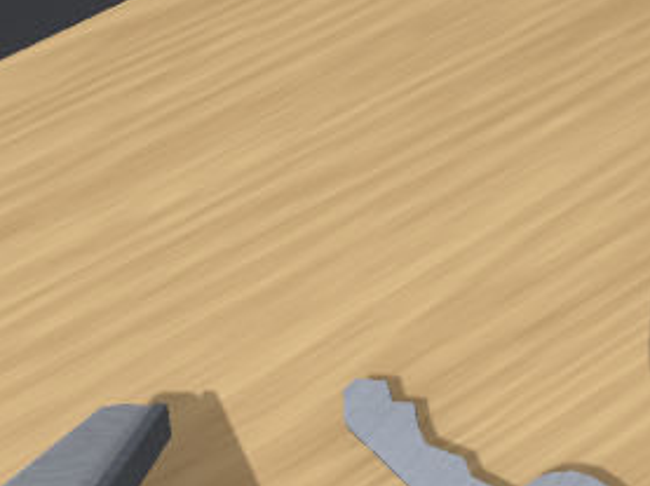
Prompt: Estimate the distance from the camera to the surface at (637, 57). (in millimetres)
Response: 124 mm

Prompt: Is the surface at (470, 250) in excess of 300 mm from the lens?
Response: no

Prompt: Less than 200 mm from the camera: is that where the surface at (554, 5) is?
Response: yes

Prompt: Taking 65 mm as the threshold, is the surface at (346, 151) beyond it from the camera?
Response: yes

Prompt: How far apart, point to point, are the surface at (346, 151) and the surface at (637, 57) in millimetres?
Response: 45 mm

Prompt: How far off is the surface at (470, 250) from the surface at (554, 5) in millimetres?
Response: 43 mm

